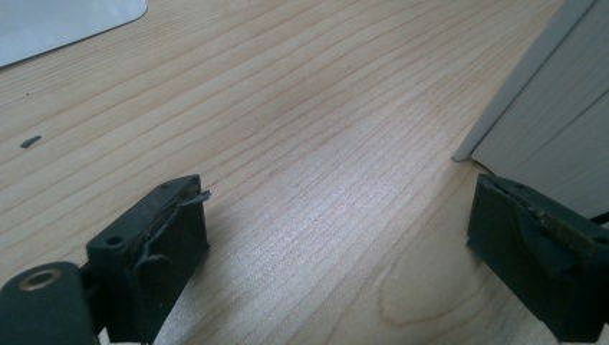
range to the point at 95,76 = 0.136 metres.
camera-nearest of the point at 394,120 and the point at 486,256 = The point at 486,256.
distance from camera to the point at 556,95 = 0.070 metres.
sensor-to-point at 142,270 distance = 0.062 metres.
measured depth of the point at 384,19 = 0.153 metres.
the point at 365,99 range from camera = 0.130 metres.
3D distance between the point at 384,19 and the point at 486,256 = 0.120 metres.
